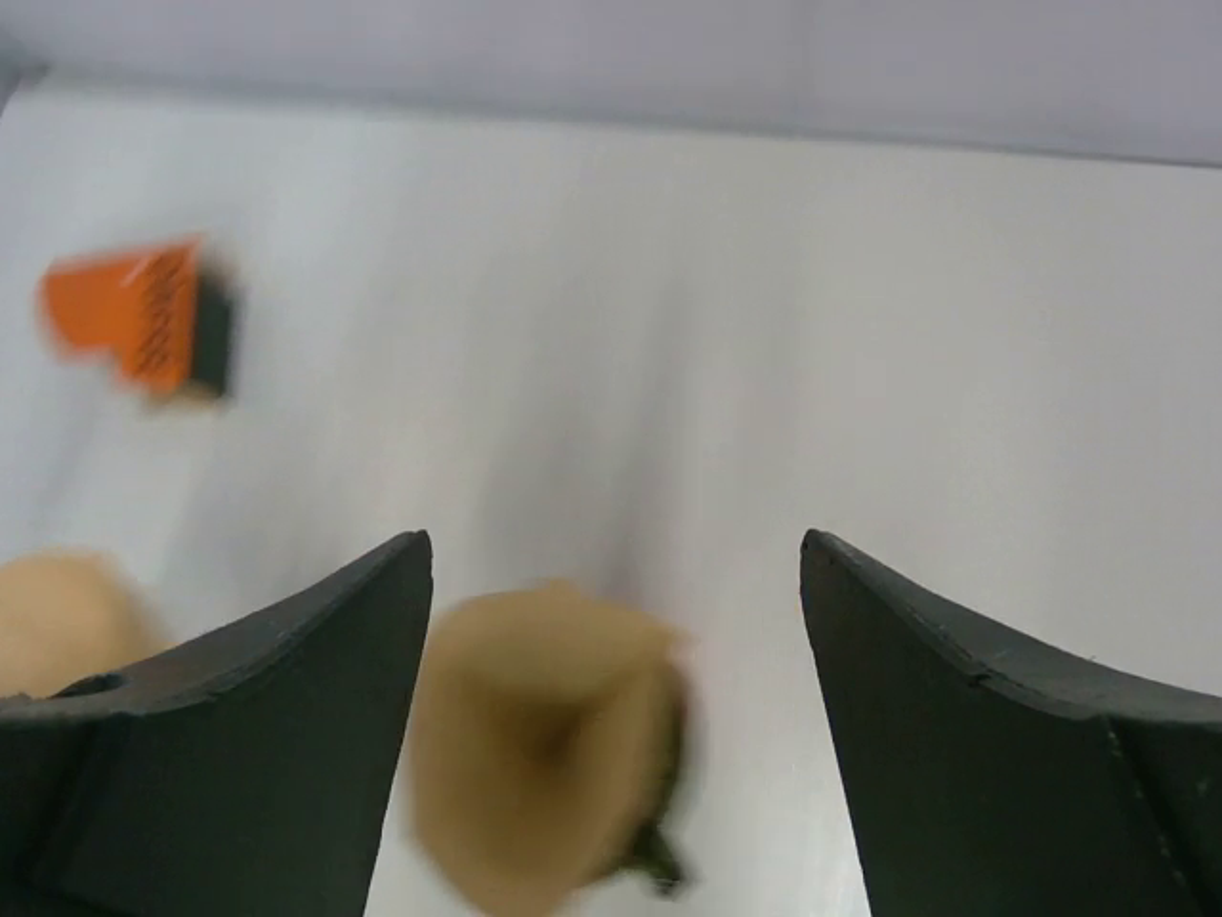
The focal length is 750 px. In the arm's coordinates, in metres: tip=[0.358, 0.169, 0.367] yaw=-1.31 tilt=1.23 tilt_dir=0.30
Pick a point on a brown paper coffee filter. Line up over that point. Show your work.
Brown paper coffee filter: at (73, 625)
Spot straight below the gripper: (663, 624)
Offset right in the picture ≈ -0.247 m
Offset up in the picture ≈ 0.006 m
Picture right, in the arm's axes = (cos(yaw), sin(yaw)) = (cos(-1.31), sin(-1.31)) = (0.258, -0.966)
Picture up, in the arm's axes = (-sin(yaw), cos(yaw)) = (0.966, 0.258)
Move = offset right * picture right + offset up * picture up = -0.247 * (0.258, -0.966) + 0.006 * (0.966, 0.258) = (-0.058, 0.240) m
New position = tip + move = (0.358, 0.169) + (-0.058, 0.240) = (0.300, 0.409) m
Distance to move = sqrt((-0.058)^2 + 0.240^2) = 0.247 m
Lined up already (within 0.02 m)? 0.247 >= 0.02, so no
